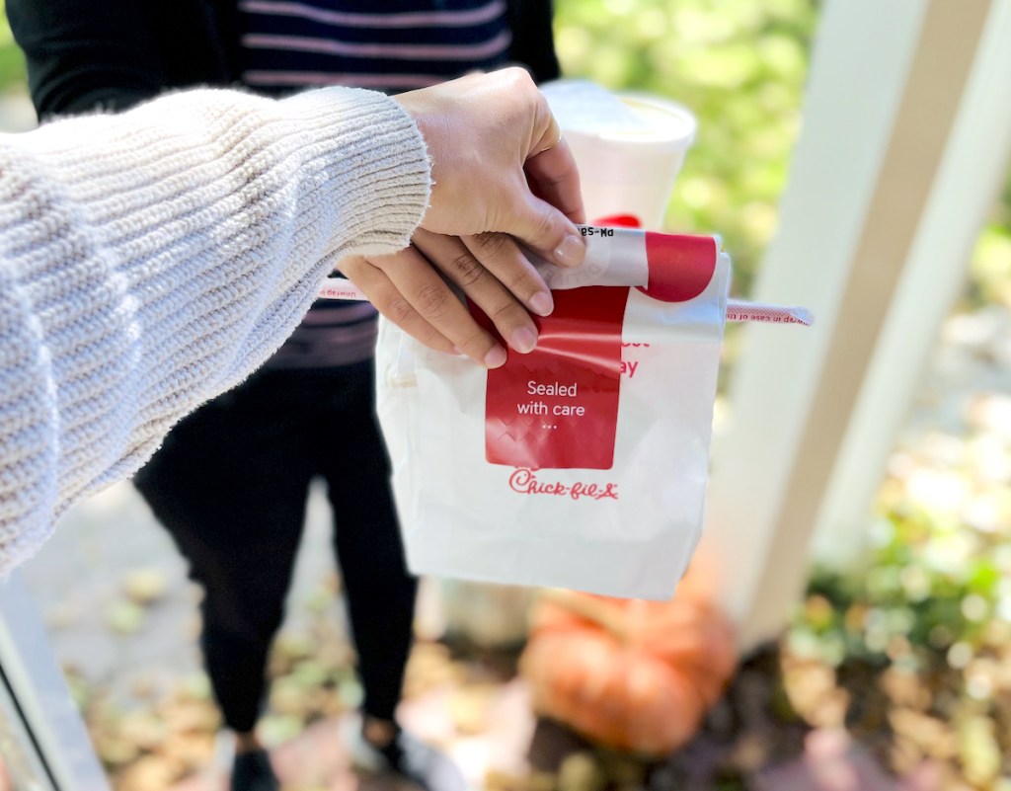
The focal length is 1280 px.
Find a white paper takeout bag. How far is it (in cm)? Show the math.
Pixel: (567, 427)
Endpoints: (425, 573), (728, 260)
Size in pixels = √((728 - 425)² + (573 - 260)²) = 436 px
Physical size ≈ 23.0 cm
Distance from the camera = focal length × physical size / size in pixels = 1280 × 23.0 / 436 = 67.5 cm
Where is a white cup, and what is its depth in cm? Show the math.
Pixel: (622, 147)
Endpoints: (567, 80), (666, 205)
Size in pixels = √((666 - 567)² + (205 - 80)²) = 159 px
Physical size ≈ 9.0 cm
Distance from the camera = focal length × physical size / size in pixels = 1280 × 9.0 / 159 = 72.5 cm
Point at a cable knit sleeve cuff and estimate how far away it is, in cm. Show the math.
Pixel: (367, 165)
Endpoints: (331, 88), (406, 246)
Size in pixels = √((406 - 331)² + (246 - 88)²) = 175 px
Physical size ≈ 7.9 cm
Distance from the camera = focal length × physical size / size in pixels = 1280 × 7.9 / 175 = 57.8 cm
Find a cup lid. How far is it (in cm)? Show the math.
Pixel: (618, 115)
Endpoints: (545, 96), (695, 130)
Size in pixels = √((695 - 545)² + (130 - 96)²) = 154 px
Physical size ≈ 8.8 cm
Distance from the camera = focal length × physical size / size in pixels = 1280 × 8.8 / 154 = 73.1 cm
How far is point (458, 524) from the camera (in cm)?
71.1
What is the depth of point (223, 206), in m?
0.538
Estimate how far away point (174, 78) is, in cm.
76.9
